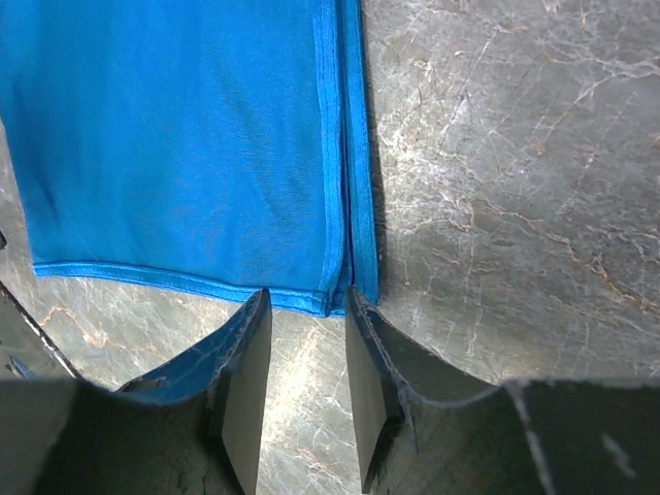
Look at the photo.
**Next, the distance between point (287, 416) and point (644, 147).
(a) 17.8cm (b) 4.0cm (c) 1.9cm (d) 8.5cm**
(a)

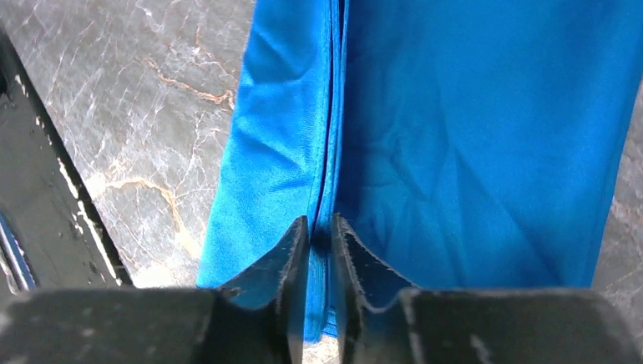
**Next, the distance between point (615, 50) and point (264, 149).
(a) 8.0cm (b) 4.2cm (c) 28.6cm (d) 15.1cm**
(d)

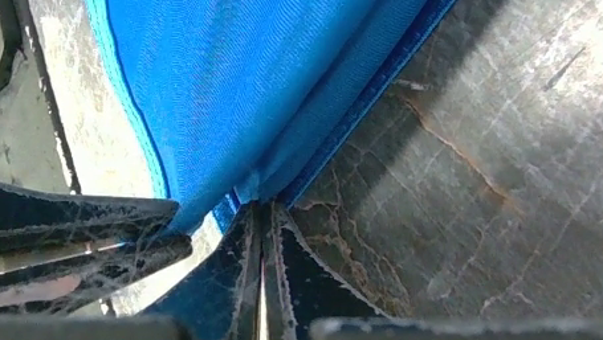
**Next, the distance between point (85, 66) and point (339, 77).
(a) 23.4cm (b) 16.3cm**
(b)

